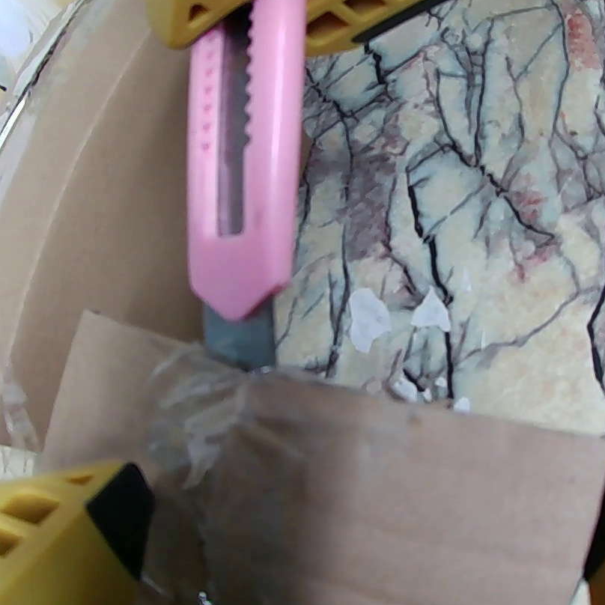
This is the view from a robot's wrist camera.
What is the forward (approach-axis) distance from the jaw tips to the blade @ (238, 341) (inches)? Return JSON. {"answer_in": 0.8}
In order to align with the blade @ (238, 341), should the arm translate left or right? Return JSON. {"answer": "left"}
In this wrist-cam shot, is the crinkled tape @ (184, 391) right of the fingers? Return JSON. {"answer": false}
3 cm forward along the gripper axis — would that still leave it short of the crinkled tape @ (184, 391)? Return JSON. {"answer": false}
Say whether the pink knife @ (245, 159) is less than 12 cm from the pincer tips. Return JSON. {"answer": true}
